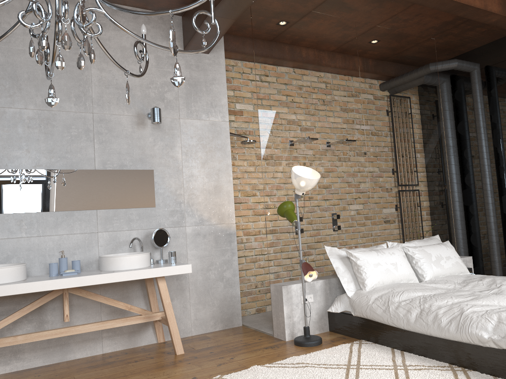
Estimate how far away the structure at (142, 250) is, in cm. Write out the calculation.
Endpoints: (130, 241), (153, 262)
Actual span ≈ 29.1 cm
Span in pixels = √((153 - 130)² + (262 - 241)²) = 31 px
Focal length ≈ 440 px
Depth = focal length · actual span / span in pixels = 440 · 29.1 / 31 = 413.0 cm
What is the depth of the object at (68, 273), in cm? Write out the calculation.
Endpoints: (60, 273), (79, 271)
Actual span ≈ 15.2 cm
Span in pixels = √((79 - 60)² + (273 - 271)²) = 19 px
Depth = focal length · actual span / span in pixels = 440 · 15.2 / 19 = 352.0 cm
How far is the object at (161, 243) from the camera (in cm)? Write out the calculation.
Endpoints: (163, 228), (158, 263)
Actual span ≈ 34.8 cm
Span in pixels = √((163 - 158)² + (263 - 228)²) = 35 px
Depth = focal length · actual span / span in pixels = 440 · 34.8 / 35 = 437.5 cm
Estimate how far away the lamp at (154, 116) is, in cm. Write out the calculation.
Endpoints: (154, 106), (154, 124)
Actual span ≈ 17.3 cm
Span in pixels = 124 - 106 = 18 px
Depth = focal length · actual span / span in pixels = 440 · 17.3 / 18 = 422.9 cm
